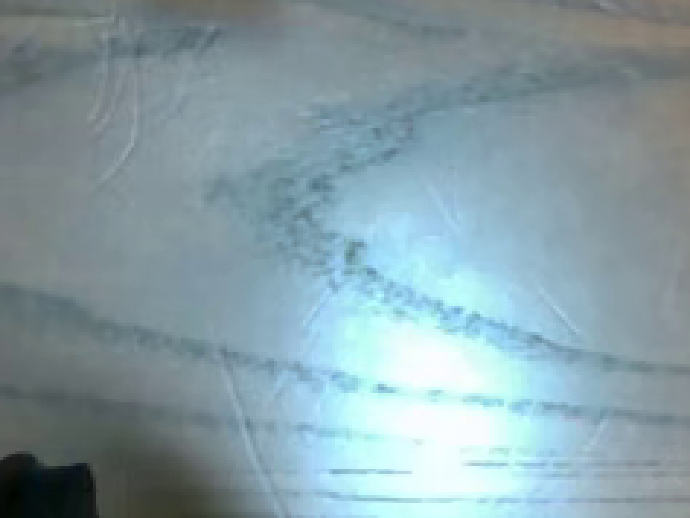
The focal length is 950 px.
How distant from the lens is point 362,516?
225mm

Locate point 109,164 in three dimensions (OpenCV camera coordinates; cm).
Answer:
(-4.4, -1.8, 18.5)

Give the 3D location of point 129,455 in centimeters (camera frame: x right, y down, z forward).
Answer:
(-4.6, 4.2, 21.6)

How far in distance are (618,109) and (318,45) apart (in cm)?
5.9

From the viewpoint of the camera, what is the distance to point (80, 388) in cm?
20.8

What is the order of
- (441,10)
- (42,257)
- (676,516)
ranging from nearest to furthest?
(441,10)
(42,257)
(676,516)

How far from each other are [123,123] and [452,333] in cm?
7.9

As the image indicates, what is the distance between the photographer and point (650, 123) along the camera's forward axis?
0.181 m

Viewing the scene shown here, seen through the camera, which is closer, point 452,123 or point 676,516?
point 452,123

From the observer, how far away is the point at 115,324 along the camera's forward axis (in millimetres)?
201

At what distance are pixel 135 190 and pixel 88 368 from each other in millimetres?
42

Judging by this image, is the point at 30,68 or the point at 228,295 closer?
the point at 30,68

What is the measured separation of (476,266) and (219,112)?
60mm

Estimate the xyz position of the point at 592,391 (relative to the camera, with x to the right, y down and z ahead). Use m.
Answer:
(0.055, 0.030, 0.209)

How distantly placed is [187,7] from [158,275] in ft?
0.180

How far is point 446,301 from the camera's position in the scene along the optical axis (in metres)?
0.199

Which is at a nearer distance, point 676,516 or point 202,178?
point 202,178

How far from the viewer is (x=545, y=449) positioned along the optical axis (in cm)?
21.7

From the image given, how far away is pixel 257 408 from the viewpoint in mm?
211

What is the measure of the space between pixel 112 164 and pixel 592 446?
12.2cm

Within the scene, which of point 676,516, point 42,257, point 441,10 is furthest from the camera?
point 676,516

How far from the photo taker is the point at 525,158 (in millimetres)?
184

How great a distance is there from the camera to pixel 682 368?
0.207 metres
